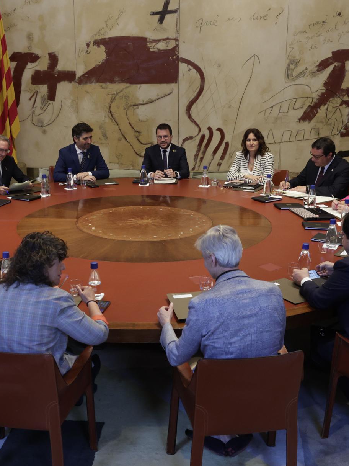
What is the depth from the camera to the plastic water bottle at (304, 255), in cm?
361.9
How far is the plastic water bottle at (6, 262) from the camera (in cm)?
341.6
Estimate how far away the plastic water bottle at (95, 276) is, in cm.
331.2
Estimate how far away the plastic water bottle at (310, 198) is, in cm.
498.0
